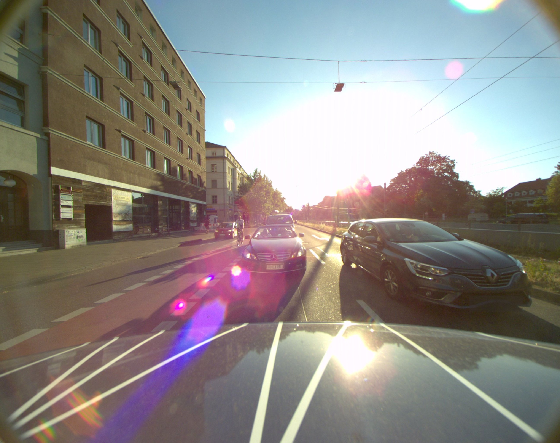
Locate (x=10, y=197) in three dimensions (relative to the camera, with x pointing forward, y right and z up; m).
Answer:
(10.05, -13.82, 1.34)

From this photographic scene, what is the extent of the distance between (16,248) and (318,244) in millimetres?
15005

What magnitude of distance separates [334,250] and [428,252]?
20.9 feet

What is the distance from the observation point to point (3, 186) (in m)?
8.88

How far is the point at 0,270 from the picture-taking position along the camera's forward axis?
6.91m

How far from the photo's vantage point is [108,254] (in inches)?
392

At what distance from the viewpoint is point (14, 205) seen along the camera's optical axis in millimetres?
10170

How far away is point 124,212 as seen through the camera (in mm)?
14830

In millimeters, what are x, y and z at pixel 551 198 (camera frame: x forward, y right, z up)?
(48638, 66797, 6273)

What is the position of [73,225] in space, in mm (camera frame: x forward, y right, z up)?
(11281, -11880, -125)

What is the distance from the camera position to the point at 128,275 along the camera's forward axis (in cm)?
660

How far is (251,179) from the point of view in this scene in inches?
1670

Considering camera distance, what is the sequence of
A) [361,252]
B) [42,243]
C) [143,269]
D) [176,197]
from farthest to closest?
[176,197], [42,243], [143,269], [361,252]

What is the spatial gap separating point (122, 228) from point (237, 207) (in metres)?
34.5

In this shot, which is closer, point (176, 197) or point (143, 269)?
point (143, 269)

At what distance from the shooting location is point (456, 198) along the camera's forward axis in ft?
171

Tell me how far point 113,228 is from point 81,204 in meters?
2.67

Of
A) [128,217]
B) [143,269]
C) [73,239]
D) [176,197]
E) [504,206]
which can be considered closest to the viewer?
[143,269]

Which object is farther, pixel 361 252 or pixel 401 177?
pixel 401 177

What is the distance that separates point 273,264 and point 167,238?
53.6 ft

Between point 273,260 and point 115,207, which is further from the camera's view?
point 115,207

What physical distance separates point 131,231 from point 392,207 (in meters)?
65.9

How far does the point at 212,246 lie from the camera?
13182mm
